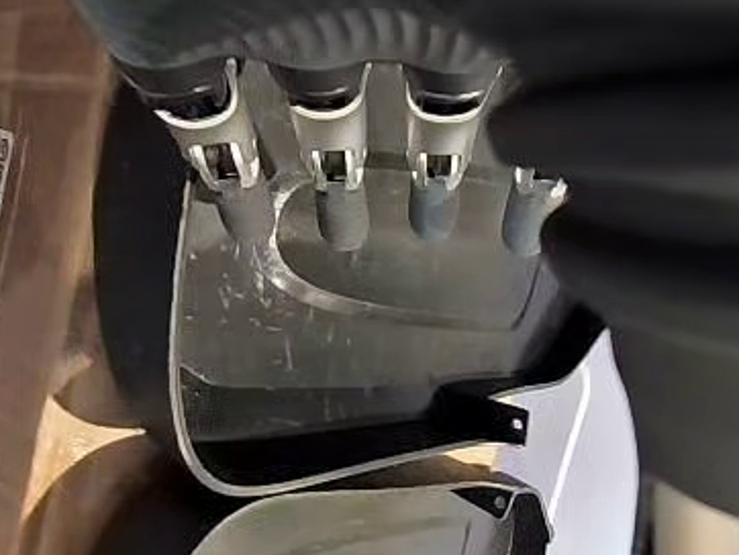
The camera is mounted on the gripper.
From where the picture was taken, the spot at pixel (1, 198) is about 212 mm away.
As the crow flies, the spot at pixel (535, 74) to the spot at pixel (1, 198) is 199 mm.
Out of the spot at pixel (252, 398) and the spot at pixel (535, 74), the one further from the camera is the spot at pixel (252, 398).
